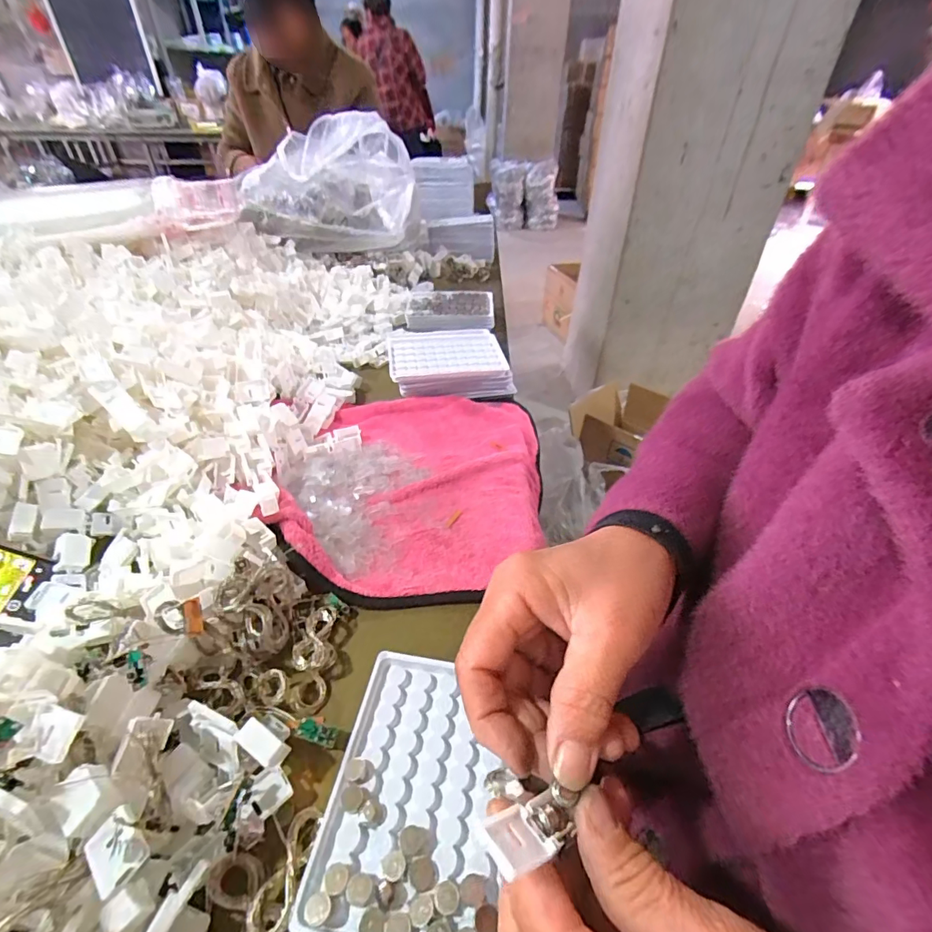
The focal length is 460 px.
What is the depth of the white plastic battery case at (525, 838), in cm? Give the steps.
Opposite edges: (485, 843), (579, 795)
True size: about 3.9 cm
Size in the image = sqrt((579 - 485)^2 + (843 - 795)^2) = 106 px
Depth = focal length * true size / size in the image = 460 * 3.9 / 106 = 16.9 cm
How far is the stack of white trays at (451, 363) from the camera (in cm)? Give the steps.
Opposite edges: (389, 366), (509, 364)
True size: about 14.3 cm
Size in the image = sqrt((509 - 389)^2 + (366 - 364)^2) = 120 px
Depth = focal length * true size / size in the image = 460 * 14.3 / 120 = 54.8 cm
